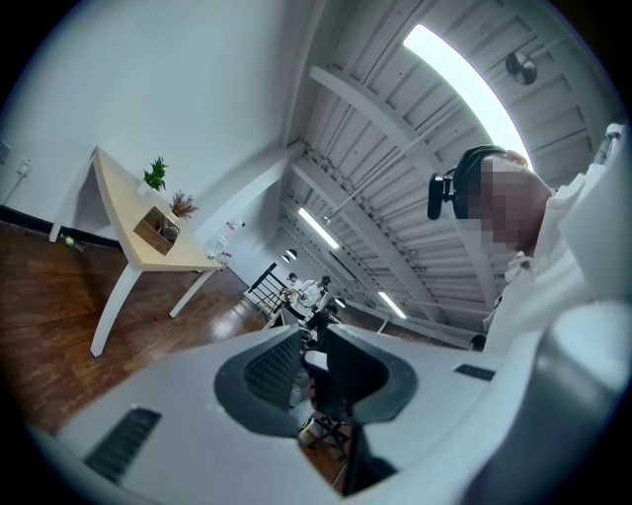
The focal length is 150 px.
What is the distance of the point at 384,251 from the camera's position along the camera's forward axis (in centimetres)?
259.7

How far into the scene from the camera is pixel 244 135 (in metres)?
1.403

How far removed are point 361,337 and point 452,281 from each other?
330.3 cm

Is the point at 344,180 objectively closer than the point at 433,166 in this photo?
No

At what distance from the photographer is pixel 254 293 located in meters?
3.605

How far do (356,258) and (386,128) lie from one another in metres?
3.398

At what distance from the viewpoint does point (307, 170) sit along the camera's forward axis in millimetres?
2412

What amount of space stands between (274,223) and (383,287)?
3954mm

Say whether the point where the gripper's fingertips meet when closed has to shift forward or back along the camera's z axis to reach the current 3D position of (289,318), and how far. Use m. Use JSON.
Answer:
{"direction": "forward", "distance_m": 1.576}

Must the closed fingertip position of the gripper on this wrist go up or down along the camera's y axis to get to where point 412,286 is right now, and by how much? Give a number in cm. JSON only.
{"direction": "down", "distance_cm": 66.6}

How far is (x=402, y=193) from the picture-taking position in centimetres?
182.7

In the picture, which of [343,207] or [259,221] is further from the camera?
[259,221]

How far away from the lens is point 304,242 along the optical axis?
4669 mm

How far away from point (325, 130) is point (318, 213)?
83.16 inches

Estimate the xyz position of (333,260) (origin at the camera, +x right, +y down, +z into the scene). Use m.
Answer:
(0.576, 0.281, 4.437)

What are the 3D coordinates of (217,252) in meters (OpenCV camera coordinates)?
(-1.783, 0.027, 2.496)

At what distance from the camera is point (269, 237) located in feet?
14.957

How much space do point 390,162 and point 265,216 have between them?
3750 mm

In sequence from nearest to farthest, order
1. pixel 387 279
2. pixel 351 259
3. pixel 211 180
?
pixel 211 180, pixel 387 279, pixel 351 259

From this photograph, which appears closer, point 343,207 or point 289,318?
point 289,318

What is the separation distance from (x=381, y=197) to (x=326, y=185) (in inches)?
37.15

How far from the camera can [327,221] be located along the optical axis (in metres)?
2.780

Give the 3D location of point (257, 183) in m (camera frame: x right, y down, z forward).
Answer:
(-0.873, -1.044, 2.107)

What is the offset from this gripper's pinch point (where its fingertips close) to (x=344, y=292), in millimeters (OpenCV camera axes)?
(976, 1289, 4626)

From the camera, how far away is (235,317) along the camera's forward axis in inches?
86.84

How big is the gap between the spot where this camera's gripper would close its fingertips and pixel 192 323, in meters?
1.902

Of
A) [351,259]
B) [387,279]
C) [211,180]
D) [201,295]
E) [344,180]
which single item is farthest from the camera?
[351,259]
